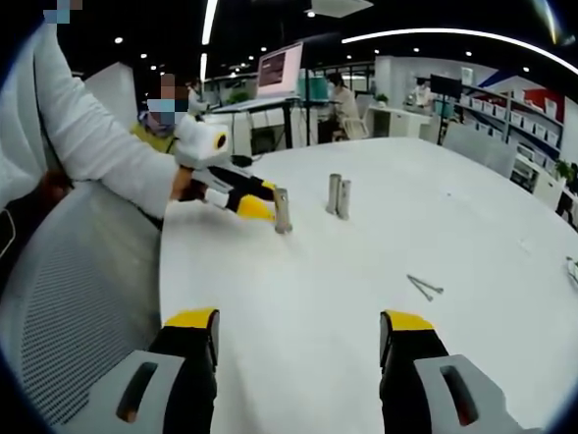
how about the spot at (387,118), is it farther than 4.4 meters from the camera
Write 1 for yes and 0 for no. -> 0
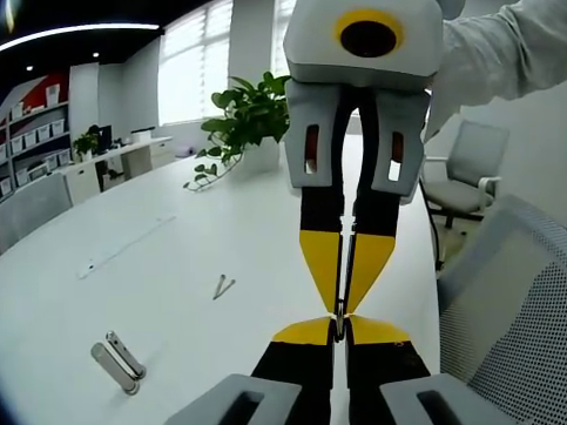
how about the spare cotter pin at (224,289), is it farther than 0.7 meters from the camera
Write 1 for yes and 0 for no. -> 0
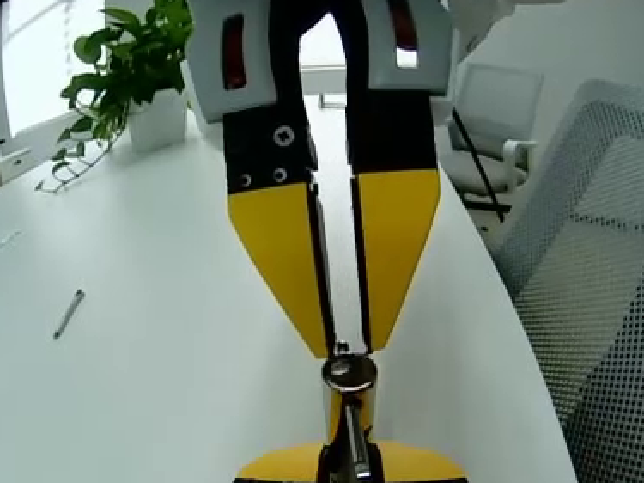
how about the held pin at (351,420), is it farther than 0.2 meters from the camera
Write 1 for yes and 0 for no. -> 0
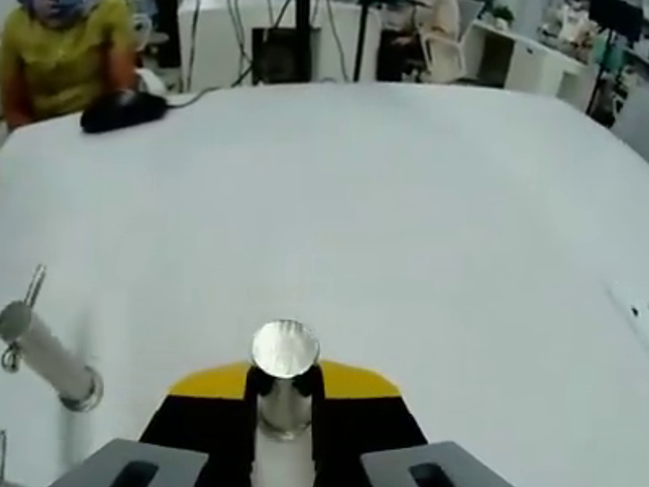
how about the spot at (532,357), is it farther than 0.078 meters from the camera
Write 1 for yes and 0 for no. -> 1
